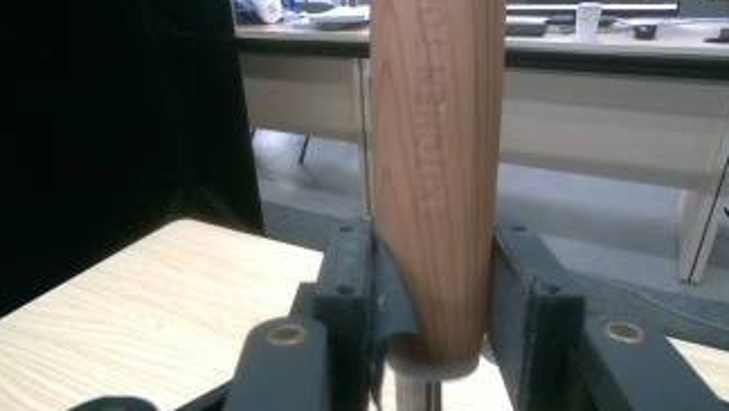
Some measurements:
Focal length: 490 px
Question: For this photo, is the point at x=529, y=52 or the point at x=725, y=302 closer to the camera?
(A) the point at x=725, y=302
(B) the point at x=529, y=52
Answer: B

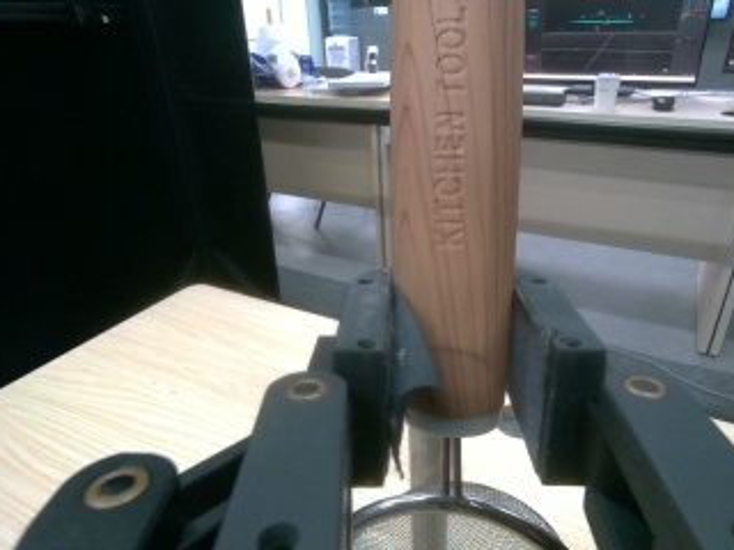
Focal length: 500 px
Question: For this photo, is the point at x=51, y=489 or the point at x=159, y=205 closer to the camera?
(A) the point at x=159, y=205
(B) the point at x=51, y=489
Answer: B

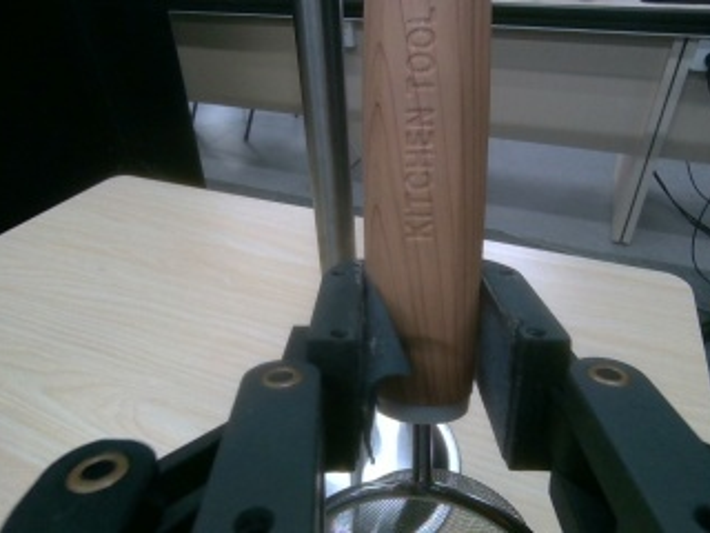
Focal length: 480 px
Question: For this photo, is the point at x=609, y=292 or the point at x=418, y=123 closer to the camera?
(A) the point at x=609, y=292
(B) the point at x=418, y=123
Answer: B

